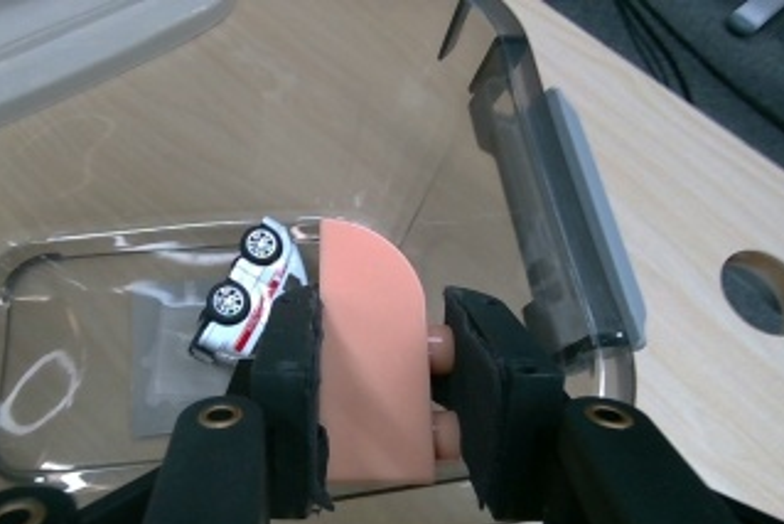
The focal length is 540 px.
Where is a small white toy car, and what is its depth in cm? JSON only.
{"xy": [269, 271], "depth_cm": 21.6}
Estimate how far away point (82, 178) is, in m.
0.274
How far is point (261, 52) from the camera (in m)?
0.317
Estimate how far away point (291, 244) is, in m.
0.224
